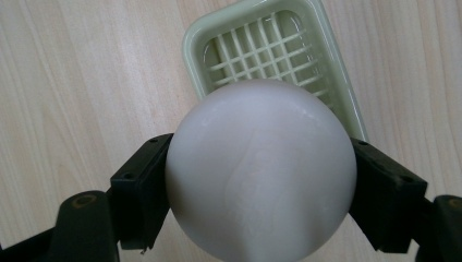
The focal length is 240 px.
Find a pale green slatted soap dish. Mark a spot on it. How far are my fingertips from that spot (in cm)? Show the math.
Where the fingertips would meet: at (249, 144), depth: about 11.2 cm
Pale green slatted soap dish: at (262, 39), depth: about 15.4 cm
Forward = object depth - fingertip depth = 15.4 - 11.2 = 4.2 cm
Right of the fingertips: about 1.2 cm
Down from the fingertips: about -6.6 cm
Total distance = sqrt(forward^2 + right^2 + down^2) = sqrt(4.2^2 + 1.2^2 + (-6.6)^2) = 7.9 cm
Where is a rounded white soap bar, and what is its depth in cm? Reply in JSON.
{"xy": [260, 175], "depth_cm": 6.9}
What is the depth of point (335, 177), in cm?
7.1
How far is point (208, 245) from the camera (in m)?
0.075
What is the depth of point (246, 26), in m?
0.148
